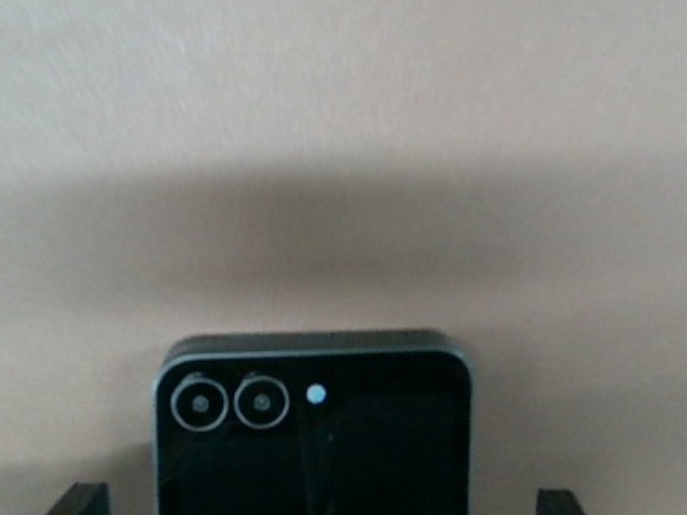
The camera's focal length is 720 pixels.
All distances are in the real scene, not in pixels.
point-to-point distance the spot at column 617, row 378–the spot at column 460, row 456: 5.1 cm
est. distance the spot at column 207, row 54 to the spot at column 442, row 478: 11.3 cm
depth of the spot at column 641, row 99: 17.7 cm
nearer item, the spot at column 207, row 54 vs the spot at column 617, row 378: the spot at column 207, row 54
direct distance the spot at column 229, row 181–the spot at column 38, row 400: 6.9 cm
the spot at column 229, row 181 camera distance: 17.0 cm
